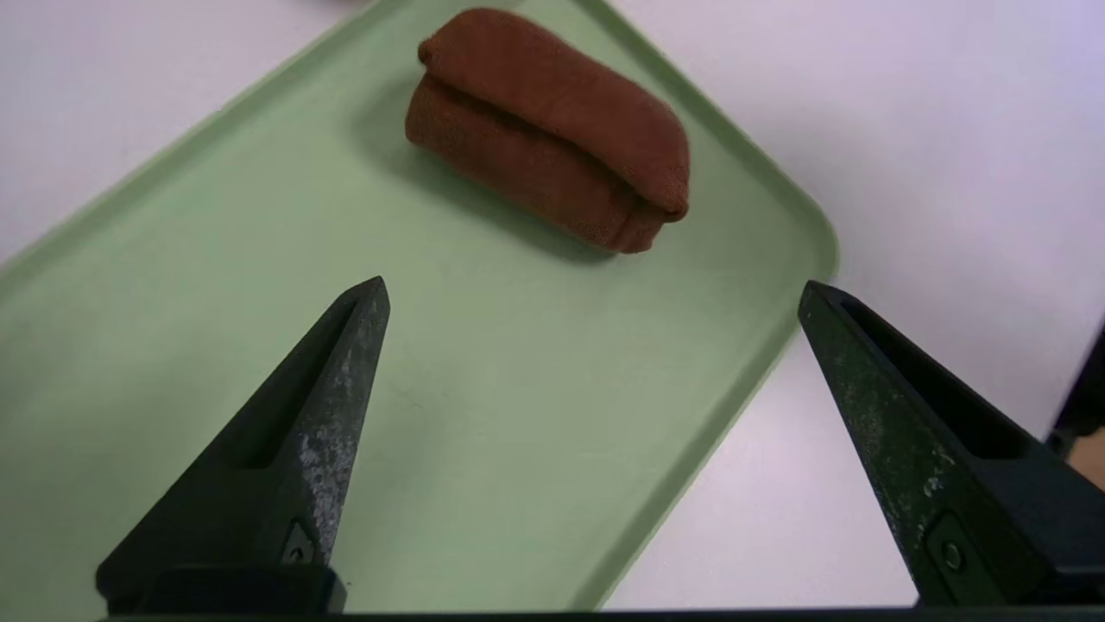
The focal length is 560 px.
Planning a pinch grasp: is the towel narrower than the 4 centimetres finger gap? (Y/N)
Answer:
N
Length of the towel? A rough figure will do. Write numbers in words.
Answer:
twelve centimetres
